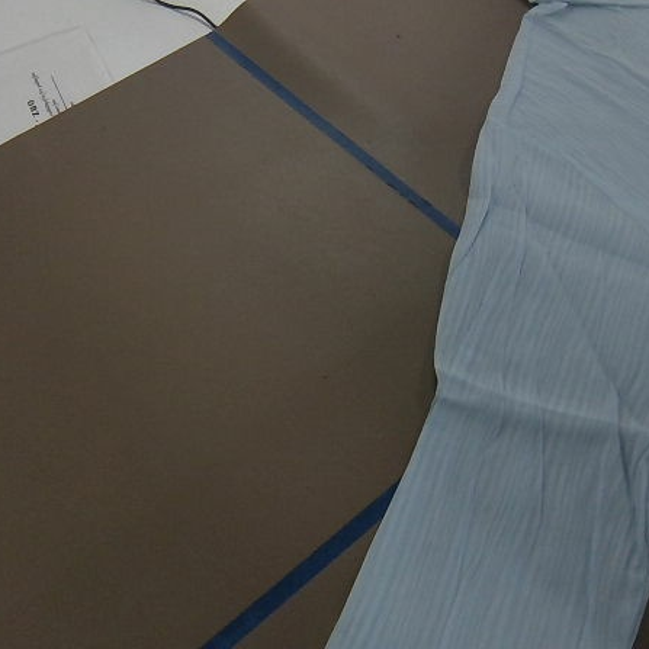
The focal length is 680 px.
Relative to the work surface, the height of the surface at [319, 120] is 0.0 centimeters.
